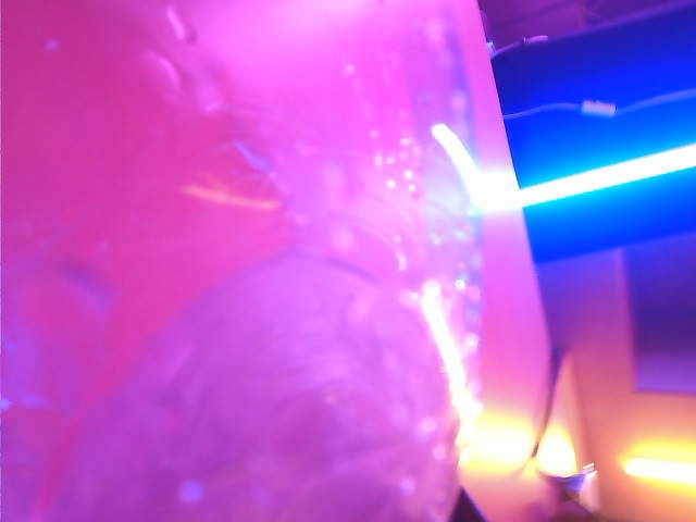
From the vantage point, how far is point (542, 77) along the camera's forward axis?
3.497 feet

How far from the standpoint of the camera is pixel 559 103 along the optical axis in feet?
3.500

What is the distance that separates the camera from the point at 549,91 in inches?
41.99

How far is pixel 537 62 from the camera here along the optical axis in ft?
3.491

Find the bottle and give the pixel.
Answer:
[273, 327]

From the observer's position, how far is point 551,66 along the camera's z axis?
1059mm
